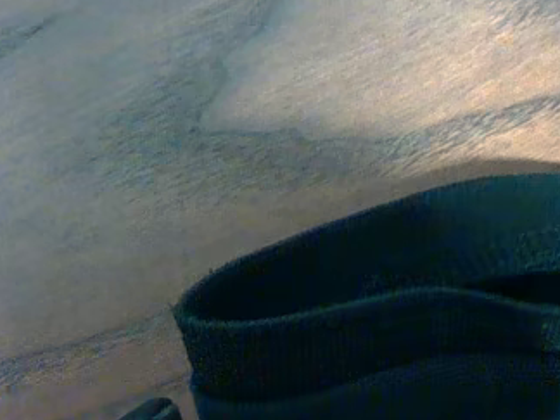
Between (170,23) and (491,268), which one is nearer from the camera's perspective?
(491,268)

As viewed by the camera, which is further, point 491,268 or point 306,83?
point 306,83

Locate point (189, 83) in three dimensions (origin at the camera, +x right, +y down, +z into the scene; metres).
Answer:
(-0.020, -0.029, 0.134)

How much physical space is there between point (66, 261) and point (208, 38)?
5.9 cm

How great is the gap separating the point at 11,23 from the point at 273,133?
67 millimetres

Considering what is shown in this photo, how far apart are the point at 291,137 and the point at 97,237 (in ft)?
0.15

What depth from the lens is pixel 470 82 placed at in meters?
0.13

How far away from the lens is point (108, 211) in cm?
12.9

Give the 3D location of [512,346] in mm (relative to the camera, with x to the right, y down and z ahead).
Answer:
(42, 25, 96)

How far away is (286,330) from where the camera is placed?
3.60 inches

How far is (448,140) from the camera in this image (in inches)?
4.86

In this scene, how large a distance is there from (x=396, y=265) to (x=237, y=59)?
0.06 m

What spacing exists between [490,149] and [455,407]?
0.06 meters

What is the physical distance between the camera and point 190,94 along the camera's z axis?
0.437ft

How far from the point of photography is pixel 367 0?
134 millimetres

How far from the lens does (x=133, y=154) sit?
0.13 metres

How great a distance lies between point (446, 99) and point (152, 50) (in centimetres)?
6.9

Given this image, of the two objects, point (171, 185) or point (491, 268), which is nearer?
point (491, 268)

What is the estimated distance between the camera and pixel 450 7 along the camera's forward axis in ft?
0.43

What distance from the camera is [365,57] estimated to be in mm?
131

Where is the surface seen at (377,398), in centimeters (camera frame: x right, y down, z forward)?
(1.7, 3.2, 9.3)
